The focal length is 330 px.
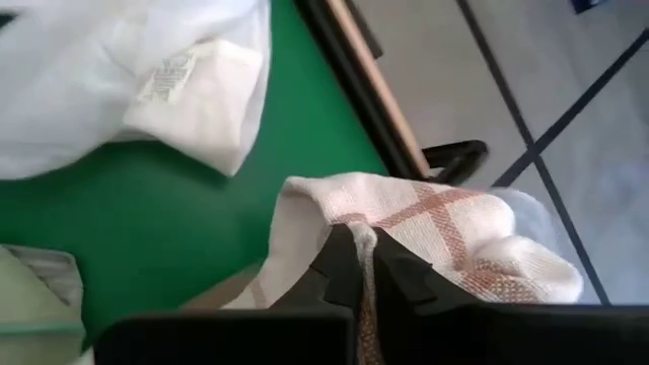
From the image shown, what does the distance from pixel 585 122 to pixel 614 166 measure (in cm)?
37.1

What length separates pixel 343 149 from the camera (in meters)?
0.278

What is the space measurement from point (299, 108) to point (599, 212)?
230.9 cm

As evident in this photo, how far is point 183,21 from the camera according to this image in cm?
16.8

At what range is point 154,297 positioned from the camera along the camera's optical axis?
0.209 meters

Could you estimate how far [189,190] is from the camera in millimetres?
223

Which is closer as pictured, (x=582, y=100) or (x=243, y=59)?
(x=243, y=59)

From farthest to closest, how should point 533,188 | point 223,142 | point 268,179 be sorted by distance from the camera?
point 533,188, point 268,179, point 223,142

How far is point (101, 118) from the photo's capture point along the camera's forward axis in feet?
0.503

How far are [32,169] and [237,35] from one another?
0.135 meters

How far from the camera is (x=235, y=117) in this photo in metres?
0.184

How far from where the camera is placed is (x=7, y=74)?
0.152 meters

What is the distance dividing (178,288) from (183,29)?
0.157 meters

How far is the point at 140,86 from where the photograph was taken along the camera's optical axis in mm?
157

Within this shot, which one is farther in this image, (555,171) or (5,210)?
(555,171)

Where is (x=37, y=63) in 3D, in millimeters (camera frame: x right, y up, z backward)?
(-135, 56, -151)

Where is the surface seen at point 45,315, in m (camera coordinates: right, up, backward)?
(-0.147, -0.069, -0.170)

